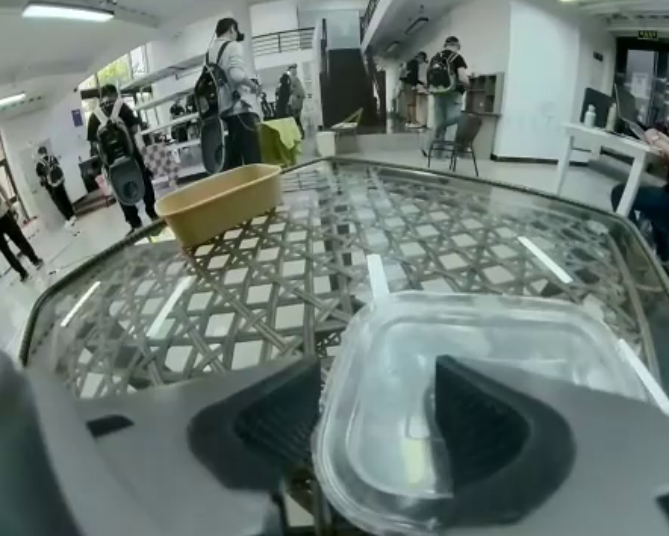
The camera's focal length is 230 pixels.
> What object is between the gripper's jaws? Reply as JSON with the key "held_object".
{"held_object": "clear plastic container"}
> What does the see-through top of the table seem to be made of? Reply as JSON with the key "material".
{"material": "glass"}
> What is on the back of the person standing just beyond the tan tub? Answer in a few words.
A dark backpack
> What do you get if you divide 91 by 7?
Dividing 91 by 7 gives 13.
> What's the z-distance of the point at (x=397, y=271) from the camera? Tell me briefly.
From the viewpoint of this photo, the point at (x=397, y=271) is 0.19 m away.
